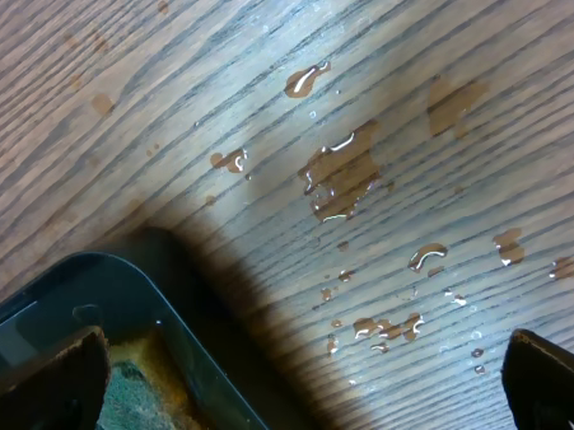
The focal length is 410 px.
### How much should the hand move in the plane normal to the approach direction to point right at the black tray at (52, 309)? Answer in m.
Left 0.131 m; down 0.069 m.

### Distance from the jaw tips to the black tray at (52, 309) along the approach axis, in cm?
Approx. 9.7 cm.

